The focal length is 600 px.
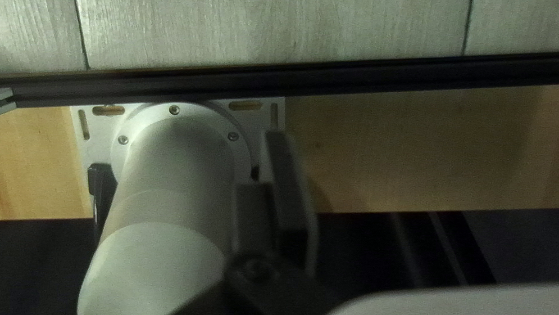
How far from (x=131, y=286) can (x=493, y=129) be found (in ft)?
1.108

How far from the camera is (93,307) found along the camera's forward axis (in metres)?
0.325

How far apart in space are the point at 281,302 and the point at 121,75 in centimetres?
42.4

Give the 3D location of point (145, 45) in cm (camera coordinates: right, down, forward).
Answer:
(-11.0, -9.1, 48.2)

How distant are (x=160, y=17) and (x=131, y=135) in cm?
11.3

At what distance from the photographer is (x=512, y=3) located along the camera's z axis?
18.58 inches

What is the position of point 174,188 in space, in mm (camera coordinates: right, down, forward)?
(-72, 21, 407)

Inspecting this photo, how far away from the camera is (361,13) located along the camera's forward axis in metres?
0.472

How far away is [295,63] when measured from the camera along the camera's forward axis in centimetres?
49.4

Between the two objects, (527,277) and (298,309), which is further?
(527,277)

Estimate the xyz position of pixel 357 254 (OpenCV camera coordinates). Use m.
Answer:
(0.109, 0.139, 0.879)

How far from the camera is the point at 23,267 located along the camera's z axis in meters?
0.875

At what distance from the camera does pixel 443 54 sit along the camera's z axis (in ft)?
1.616

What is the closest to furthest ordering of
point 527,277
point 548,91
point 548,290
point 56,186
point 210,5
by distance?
point 548,290 → point 210,5 → point 548,91 → point 56,186 → point 527,277

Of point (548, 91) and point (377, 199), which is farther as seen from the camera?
point (377, 199)

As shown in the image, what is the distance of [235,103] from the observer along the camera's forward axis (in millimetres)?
510

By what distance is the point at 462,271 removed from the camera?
2.778 ft

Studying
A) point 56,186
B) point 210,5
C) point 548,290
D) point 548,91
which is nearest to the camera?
point 548,290

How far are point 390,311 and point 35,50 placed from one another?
0.468m

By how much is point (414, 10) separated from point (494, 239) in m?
0.471

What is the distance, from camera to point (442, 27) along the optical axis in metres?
0.480

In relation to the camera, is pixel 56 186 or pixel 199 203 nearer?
pixel 199 203
